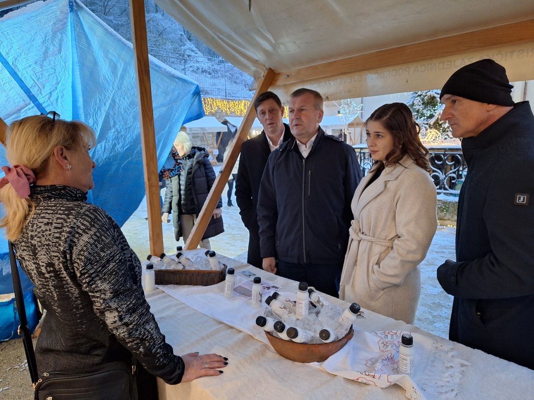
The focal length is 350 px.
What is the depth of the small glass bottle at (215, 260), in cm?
170.2
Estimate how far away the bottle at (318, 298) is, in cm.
129.5
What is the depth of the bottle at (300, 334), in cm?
105.6
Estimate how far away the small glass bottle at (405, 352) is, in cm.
100.1
